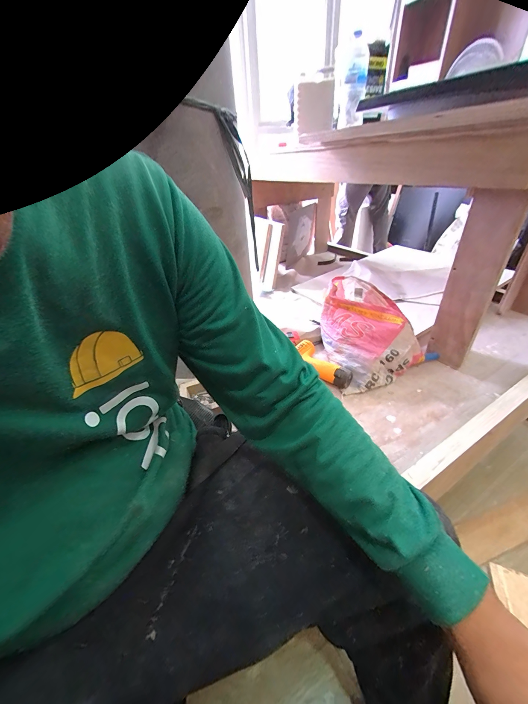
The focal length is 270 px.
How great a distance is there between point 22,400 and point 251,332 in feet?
0.635

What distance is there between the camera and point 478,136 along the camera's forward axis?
515mm

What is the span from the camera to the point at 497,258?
1.929 feet

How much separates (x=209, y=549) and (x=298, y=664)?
1.687 feet

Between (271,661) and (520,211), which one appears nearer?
(520,211)

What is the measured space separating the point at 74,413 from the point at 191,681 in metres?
0.282

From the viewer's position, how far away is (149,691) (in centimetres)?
25.0

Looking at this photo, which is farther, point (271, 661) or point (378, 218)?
point (378, 218)

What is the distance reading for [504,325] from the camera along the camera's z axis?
0.970 meters

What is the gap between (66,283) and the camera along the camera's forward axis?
0.648 ft

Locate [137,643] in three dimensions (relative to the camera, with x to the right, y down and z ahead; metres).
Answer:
(-0.125, 0.289, 0.271)

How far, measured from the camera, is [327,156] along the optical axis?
0.861m

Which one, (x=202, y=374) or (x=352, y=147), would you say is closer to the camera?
(x=202, y=374)

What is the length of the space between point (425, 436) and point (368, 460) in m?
0.393

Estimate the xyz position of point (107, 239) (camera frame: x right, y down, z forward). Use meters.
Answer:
(-0.121, -0.087, 0.210)

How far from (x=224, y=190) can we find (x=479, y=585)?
70.6cm

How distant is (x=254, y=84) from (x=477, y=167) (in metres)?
2.138

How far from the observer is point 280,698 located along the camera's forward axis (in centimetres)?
54.6

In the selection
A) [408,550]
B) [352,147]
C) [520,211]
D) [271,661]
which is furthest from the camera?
[352,147]

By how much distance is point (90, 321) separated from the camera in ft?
0.722

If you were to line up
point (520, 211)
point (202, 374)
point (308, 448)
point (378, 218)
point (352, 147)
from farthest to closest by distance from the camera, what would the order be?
point (378, 218) → point (352, 147) → point (520, 211) → point (202, 374) → point (308, 448)

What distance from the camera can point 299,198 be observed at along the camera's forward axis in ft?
4.978

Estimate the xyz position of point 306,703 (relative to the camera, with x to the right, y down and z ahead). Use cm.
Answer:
(8.6, 70.9, 54.9)
